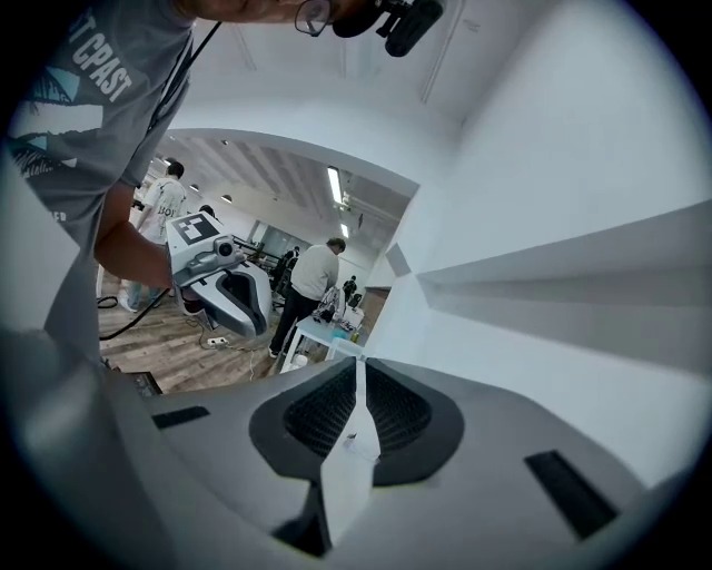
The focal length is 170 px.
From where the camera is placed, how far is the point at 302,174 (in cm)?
379.7

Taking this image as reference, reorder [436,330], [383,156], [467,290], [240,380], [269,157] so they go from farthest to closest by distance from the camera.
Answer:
[269,157], [240,380], [383,156], [436,330], [467,290]

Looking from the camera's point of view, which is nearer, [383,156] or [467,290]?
[467,290]

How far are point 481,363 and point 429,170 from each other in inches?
47.86

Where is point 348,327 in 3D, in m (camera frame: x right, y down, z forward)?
(-0.107, 0.525, 1.937)

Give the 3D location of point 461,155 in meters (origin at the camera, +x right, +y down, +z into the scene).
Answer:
(0.710, -0.881, 0.883)

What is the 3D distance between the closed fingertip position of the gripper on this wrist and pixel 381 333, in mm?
945

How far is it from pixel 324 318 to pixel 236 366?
1100 millimetres

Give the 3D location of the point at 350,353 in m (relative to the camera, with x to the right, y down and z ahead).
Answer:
(-0.027, 0.278, 0.635)

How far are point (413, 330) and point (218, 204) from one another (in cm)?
752.6

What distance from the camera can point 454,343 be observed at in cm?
60.3

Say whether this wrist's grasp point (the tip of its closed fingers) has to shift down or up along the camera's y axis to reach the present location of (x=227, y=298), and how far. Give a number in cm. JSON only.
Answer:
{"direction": "up", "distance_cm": 3.7}

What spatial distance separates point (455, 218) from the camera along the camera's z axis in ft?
2.263

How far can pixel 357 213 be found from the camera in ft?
11.319

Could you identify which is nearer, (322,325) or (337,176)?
(322,325)

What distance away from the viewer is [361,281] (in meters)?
5.392

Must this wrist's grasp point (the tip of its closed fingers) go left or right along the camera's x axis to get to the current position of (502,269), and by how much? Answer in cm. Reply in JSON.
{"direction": "right", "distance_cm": 41.0}

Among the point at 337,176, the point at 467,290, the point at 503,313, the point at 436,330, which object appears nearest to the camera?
the point at 503,313

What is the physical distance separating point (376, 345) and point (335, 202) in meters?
3.382

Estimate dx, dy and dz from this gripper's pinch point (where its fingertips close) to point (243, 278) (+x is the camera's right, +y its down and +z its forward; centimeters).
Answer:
(-13.3, -5.8, 7.5)

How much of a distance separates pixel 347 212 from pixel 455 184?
3057 mm

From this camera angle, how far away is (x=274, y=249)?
17.621 feet

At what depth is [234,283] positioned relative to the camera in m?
0.179

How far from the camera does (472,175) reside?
0.636m

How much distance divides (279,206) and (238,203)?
5.518ft

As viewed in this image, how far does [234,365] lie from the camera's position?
1.434 m

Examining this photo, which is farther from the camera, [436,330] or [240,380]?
[240,380]
